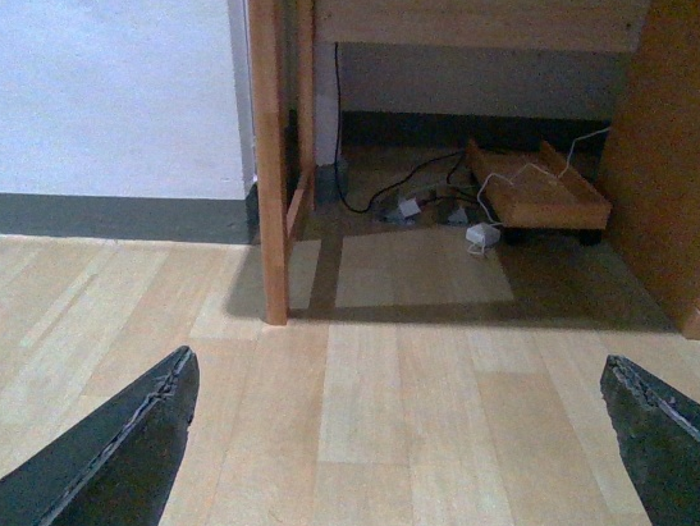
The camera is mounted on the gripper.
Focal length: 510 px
1. How far back from the lens is the point at x=310, y=507?
[A] 63 cm
[B] 132 cm
A
2. The point at x=580, y=508 closer than 40 cm to the lens?
[A] No
[B] Yes
A
3. Report the depth value at the point at x=191, y=475.
[A] 18 cm
[B] 9 cm
[C] 34 cm
[D] 66 cm
D
4. distance camera the point at x=406, y=251
[A] 117 cm
[B] 55 cm
A
5. Is the point at x=343, y=524 more in the foreground than the point at x=168, y=283?
[A] No
[B] Yes
B
6. Would you say the point at x=453, y=300 lies more than 50 cm from where the camera is?
[A] No
[B] Yes
B
7. What's the spatial distance between the point at x=310, y=507 and the point at x=191, y=475?
[A] 16 cm
[B] 9 cm
A
